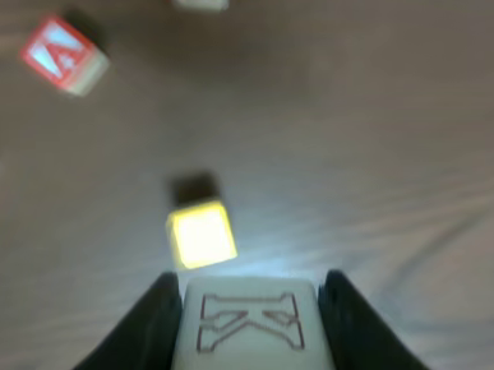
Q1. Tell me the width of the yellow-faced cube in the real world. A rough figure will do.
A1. around 3 cm

